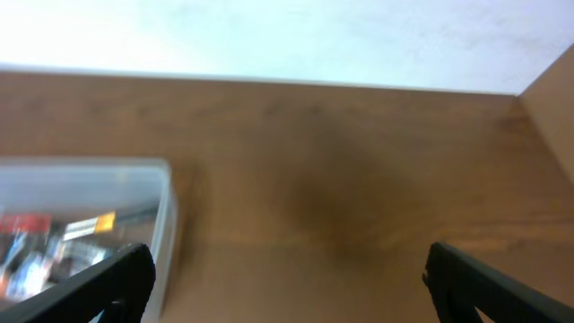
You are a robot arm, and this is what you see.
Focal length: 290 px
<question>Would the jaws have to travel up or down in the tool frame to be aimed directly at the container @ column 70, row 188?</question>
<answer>Down</answer>
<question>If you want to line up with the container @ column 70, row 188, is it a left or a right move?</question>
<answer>Left</answer>
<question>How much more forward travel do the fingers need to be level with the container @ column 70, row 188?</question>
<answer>26.6 cm</answer>
